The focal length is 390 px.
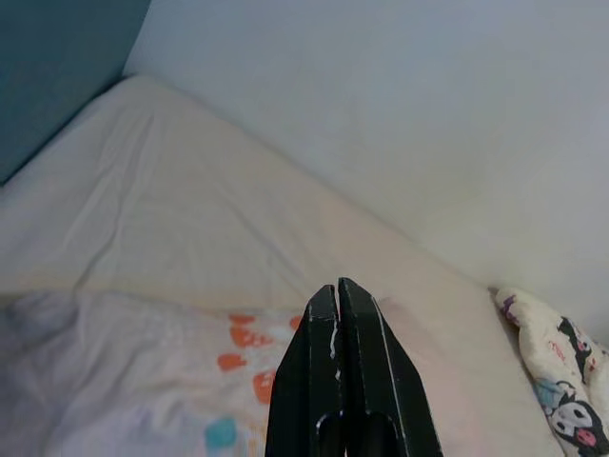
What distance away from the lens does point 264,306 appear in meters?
0.601

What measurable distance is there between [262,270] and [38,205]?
1.065ft

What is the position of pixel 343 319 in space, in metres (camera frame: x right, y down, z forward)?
(0.009, 0.022, 0.093)

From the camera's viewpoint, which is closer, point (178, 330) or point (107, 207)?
point (178, 330)

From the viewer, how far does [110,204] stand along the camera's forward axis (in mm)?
528

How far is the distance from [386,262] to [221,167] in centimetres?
45.3

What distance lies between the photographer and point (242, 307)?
571 millimetres

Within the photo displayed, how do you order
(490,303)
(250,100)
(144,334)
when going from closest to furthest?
(144,334) < (250,100) < (490,303)

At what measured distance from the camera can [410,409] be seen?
0.231 ft

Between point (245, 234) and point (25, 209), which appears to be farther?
point (245, 234)

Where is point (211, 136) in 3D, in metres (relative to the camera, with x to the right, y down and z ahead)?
(-0.196, -0.191, 0.807)

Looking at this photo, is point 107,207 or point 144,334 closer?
point 144,334

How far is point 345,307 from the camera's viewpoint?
0.095m

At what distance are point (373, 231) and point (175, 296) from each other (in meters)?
0.612

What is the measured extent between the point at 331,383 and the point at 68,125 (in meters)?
0.630

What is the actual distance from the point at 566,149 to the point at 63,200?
3.441ft

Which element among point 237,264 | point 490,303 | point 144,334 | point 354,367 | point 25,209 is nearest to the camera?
point 354,367

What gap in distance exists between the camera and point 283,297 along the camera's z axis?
0.642 meters

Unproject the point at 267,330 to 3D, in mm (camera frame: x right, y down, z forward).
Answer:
(-41, 109, 414)

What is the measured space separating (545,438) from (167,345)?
101.4cm

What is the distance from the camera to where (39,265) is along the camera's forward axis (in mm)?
412

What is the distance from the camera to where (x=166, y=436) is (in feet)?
0.916

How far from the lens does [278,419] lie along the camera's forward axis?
0.071 metres
